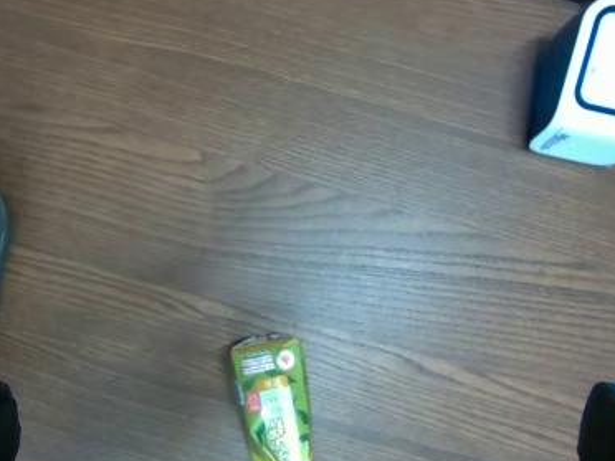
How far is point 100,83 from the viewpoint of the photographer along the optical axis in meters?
0.473

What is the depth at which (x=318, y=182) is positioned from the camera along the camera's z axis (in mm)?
482

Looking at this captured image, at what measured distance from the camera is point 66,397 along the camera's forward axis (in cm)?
43.4

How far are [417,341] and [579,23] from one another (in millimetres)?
300

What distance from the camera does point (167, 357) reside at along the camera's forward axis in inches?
17.58

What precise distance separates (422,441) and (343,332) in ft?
0.373

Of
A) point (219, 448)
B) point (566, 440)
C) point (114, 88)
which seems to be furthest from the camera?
point (114, 88)

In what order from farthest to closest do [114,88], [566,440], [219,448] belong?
[114,88] → [219,448] → [566,440]

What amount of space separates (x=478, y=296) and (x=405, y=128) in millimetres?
166

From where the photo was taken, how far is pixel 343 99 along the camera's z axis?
0.496 m

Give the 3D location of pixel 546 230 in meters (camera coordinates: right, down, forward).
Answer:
(0.220, 0.000, 0.500)

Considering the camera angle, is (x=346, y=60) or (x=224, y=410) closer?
(x=224, y=410)

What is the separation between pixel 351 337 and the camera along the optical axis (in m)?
0.466

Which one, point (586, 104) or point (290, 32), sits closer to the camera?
point (586, 104)

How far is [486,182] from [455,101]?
8.2 centimetres

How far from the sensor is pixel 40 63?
46.9 centimetres

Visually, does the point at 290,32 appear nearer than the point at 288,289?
No

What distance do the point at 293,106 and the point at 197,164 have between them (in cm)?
10.2

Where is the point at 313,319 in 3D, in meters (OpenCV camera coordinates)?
(0.004, 0.077, 0.464)

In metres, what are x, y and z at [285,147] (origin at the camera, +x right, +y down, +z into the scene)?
(-0.021, -0.074, 0.483)

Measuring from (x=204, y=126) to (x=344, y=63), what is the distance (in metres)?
0.144

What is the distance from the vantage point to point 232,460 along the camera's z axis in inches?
17.38

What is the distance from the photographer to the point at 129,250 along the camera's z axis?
1.494ft
